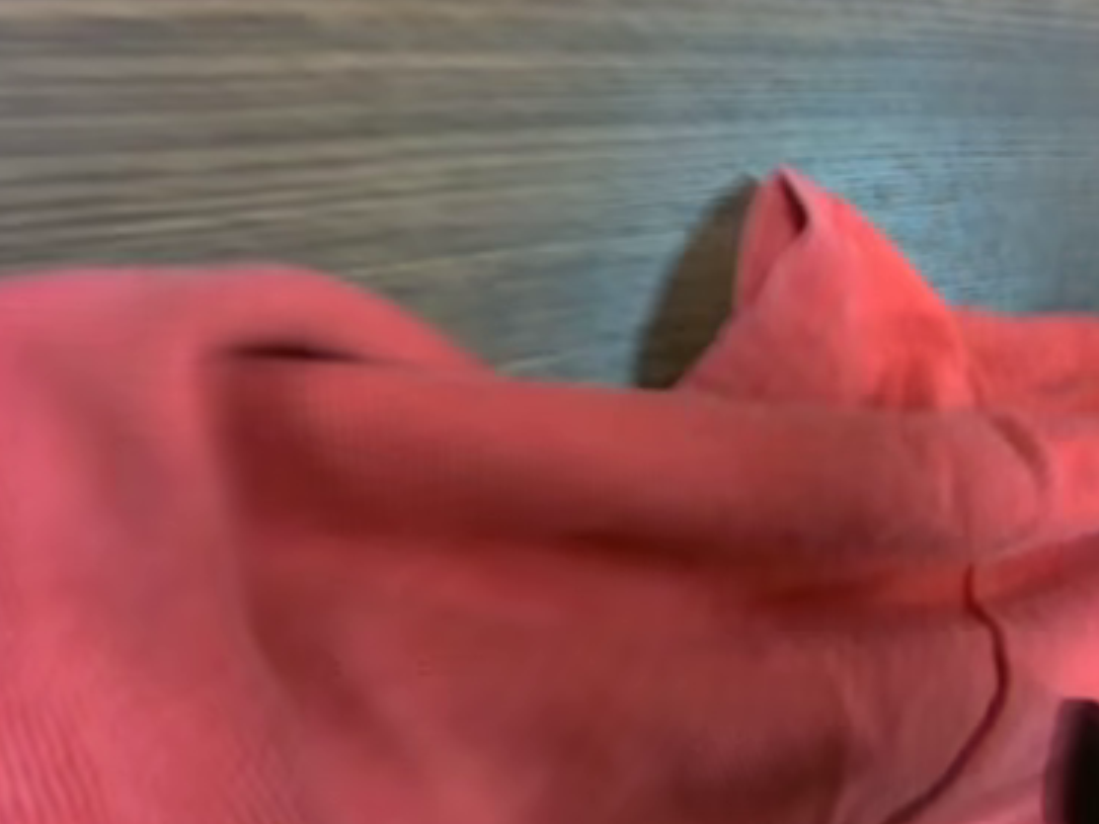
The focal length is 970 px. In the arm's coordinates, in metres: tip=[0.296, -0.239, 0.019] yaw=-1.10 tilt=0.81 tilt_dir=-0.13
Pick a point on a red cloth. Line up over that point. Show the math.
Red cloth: pixel (398, 644)
Going straight down, the gripper lands at: (579, 720)
Offset right in the picture ≈ -0.022 m
Offset up in the picture ≈ 0.010 m
Picture right, in the arm's axes = (cos(yaw), sin(yaw)) = (cos(-1.10), sin(-1.10)) = (0.454, -0.891)
Picture up, in the arm's axes = (-sin(yaw), cos(yaw)) = (0.891, 0.454)
Move = offset right × picture right + offset up × picture up = -0.022 × (0.454, -0.891) + 0.010 × (0.891, 0.454) = (-0.001, 0.024) m
Target = tip + move = (0.296, -0.239) + (-0.001, 0.024) = (0.295, -0.215) m
Length of the move = √((-0.001)² + 0.024²) = 0.024 m
Lined up already (within 0.02 m)? 0.024 ≥ 0.02, so no
